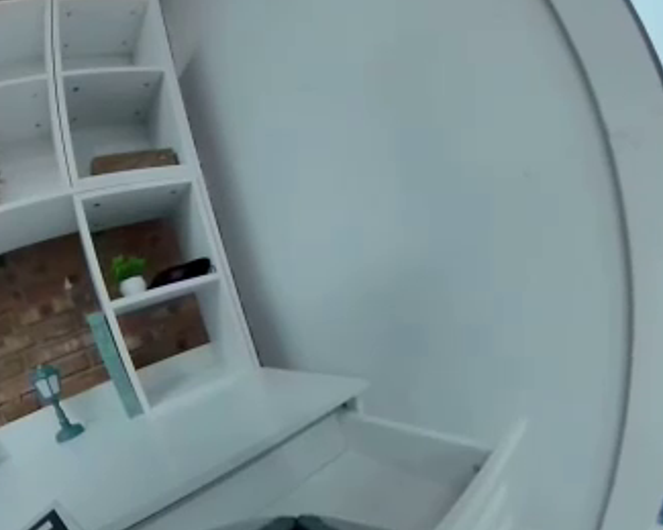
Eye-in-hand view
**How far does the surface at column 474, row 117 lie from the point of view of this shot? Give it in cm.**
46.5 centimetres.

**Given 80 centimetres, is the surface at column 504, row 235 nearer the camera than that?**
Yes.

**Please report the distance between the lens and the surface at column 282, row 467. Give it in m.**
0.382 metres.

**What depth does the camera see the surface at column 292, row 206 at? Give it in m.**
0.744 metres.

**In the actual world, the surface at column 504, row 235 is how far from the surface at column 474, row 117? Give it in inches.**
7.3 inches.

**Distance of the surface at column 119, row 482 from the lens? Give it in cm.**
27.8 centimetres.

